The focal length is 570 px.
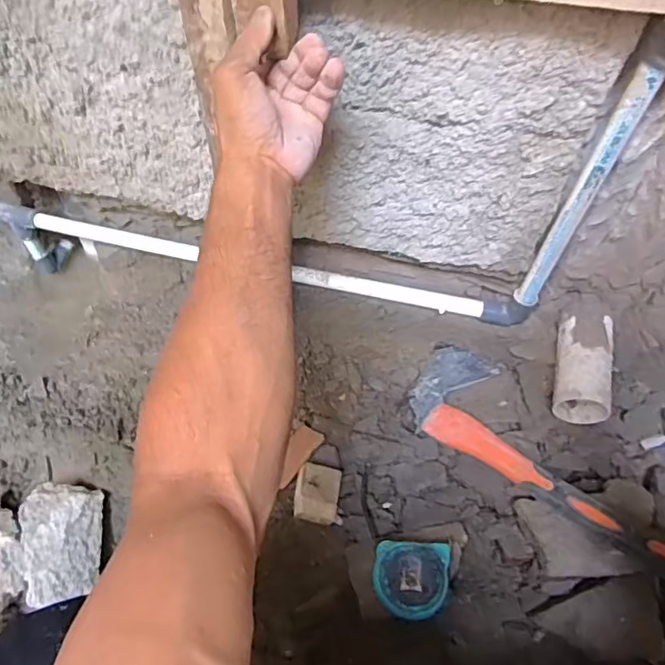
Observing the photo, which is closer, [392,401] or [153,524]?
[153,524]

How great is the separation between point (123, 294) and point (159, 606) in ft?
2.475

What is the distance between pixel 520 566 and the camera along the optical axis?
69.0 cm

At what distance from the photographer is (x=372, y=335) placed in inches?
33.20

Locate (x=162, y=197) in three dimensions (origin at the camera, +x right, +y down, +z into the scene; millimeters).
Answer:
(-220, -173, 713)

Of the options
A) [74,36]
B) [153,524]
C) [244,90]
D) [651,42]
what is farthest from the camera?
[74,36]

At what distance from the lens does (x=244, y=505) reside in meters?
0.319

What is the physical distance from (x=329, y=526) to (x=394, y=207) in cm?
39.3

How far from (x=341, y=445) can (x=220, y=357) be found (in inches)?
17.63

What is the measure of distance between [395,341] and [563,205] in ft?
1.011

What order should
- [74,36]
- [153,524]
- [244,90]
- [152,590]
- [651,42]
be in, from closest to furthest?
[152,590] < [153,524] < [244,90] < [651,42] < [74,36]

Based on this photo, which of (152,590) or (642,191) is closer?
(152,590)

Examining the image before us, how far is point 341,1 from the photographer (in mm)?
475

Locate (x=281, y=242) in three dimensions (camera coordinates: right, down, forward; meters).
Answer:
(-0.039, -0.066, 0.414)

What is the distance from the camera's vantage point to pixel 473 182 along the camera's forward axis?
59.3 cm

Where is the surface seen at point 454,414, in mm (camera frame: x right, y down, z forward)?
(153, 106, 747)

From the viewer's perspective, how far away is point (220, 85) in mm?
413

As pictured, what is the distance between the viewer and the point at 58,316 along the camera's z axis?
2.990ft

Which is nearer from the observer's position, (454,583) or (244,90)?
(244,90)

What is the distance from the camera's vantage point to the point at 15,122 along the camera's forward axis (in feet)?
2.214

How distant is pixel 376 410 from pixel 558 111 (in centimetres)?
44.6

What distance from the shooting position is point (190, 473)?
314 millimetres

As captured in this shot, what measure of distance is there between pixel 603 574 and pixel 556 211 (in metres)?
0.390
